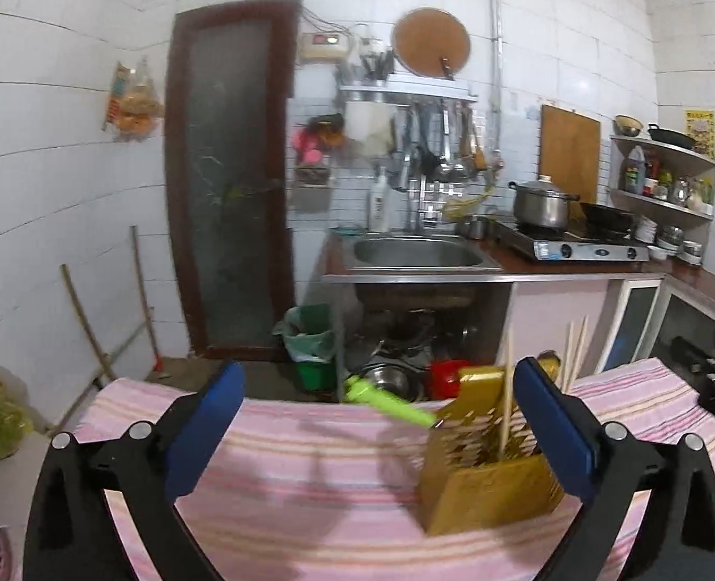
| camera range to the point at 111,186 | 1177 mm |
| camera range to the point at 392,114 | 1187 mm |
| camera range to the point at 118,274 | 1297 mm |
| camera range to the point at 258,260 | 1531 mm |
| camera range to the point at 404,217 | 1426 mm |
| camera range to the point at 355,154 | 1304 mm |
